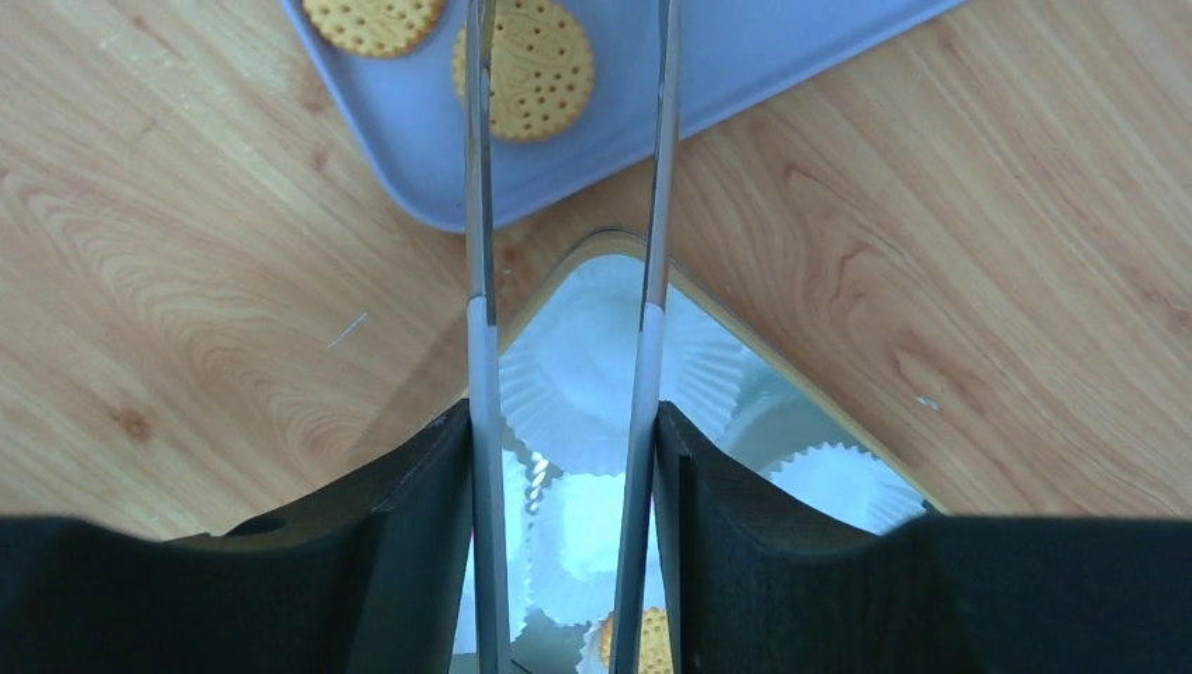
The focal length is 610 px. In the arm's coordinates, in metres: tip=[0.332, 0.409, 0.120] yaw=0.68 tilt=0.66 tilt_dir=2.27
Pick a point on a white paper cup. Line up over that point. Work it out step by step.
White paper cup: pixel (568, 358)
Going straight down, the gripper lands at: (578, 341)
Offset right in the picture ~ -0.004 m
Offset up in the picture ~ -0.006 m
Picture right, in the arm's axes = (cos(yaw), sin(yaw)) = (cos(0.68), sin(0.68)) = (0.778, 0.629)
Picture up, in the arm's axes = (-sin(yaw), cos(yaw)) = (-0.629, 0.778)
Move = offset right * picture right + offset up * picture up = -0.004 * (0.778, 0.629) + (-0.006) * (-0.629, 0.778) = (0.001, -0.007) m
Target = tip + move = (0.332, 0.409) + (0.001, -0.007) = (0.333, 0.402) m
Length of the move = sqrt(0.001**2 + (-0.007)**2) = 0.007 m
Already lined up (within 0.02 m)? 0.007 < 0.02, so yes
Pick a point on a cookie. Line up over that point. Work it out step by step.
Cookie: pixel (378, 28)
Going straight down, the gripper lands at: (578, 341)
Offset right in the picture ~ -0.066 m
Offset up in the picture ~ 0.109 m
Picture right, in the arm's axes = (cos(yaw), sin(yaw)) = (cos(0.68), sin(0.68)) = (0.778, 0.629)
Picture up, in the arm's axes = (-sin(yaw), cos(yaw)) = (-0.629, 0.778)
Move = offset right * picture right + offset up * picture up = -0.066 * (0.778, 0.629) + 0.109 * (-0.629, 0.778) = (-0.120, 0.043) m
Target = tip + move = (0.332, 0.409) + (-0.120, 0.043) = (0.212, 0.452) m
Length of the move = sqrt((-0.120)**2 + 0.043**2) = 0.127 m
Already lined up (within 0.02 m)? 0.127 >= 0.02, so no
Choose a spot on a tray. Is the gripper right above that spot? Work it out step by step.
Tray: pixel (759, 42)
Going straight down, the gripper lands at: (578, 341)
Offset right in the picture ~ 0.063 m
Offset up in the picture ~ 0.106 m
Picture right, in the arm's axes = (cos(yaw), sin(yaw)) = (cos(0.68), sin(0.68)) = (0.778, 0.629)
Picture up, in the arm's axes = (-sin(yaw), cos(yaw)) = (-0.629, 0.778)
Move = offset right * picture right + offset up * picture up = 0.063 * (0.778, 0.629) + 0.106 * (-0.629, 0.778) = (-0.018, 0.122) m
Target = tip + move = (0.332, 0.409) + (-0.018, 0.122) = (0.314, 0.531) m
Length of the move = sqrt((-0.018)**2 + 0.122**2) = 0.123 m
Lined up (within 0.02 m)? 0.123 >= 0.02, so no
